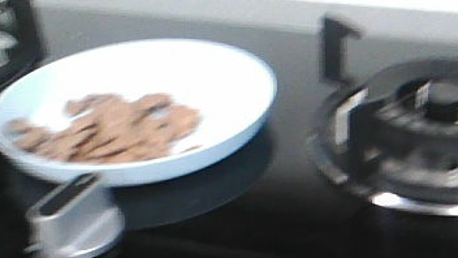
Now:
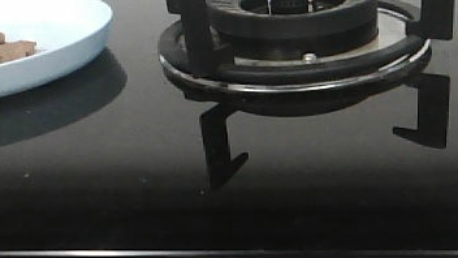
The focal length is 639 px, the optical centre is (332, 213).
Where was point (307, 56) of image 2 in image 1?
[455, 170]
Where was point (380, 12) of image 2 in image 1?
out of view
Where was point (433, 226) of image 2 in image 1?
out of view
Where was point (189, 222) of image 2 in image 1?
out of view
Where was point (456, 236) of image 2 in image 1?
out of view
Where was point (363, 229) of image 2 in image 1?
out of view
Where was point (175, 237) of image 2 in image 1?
out of view
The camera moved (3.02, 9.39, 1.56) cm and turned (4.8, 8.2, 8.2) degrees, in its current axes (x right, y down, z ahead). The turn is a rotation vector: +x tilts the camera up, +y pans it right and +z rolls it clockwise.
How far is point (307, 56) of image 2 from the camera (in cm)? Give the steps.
In image 1: (455, 170)
Lens distortion: small
With the camera's turn undone = (455, 170) rotated by (-4.8, -8.2, -8.2) degrees = (359, 213)
Shift in y = 213 − 56 = 157 px
Pixels from centre = 213 − 213 = 0 px
Depth = (focal length × move down − pixels from centre × move ahead) ÷ shift = (639 × 9.39 − 0 × 1.56) ÷ 157 = (6000.21 − 0) ÷ 157 = 6000.21 ÷ 157 = 38.2 cm
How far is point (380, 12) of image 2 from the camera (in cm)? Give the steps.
In image 1: out of view, so can't triangulate
Depth ≈ 45.3 cm
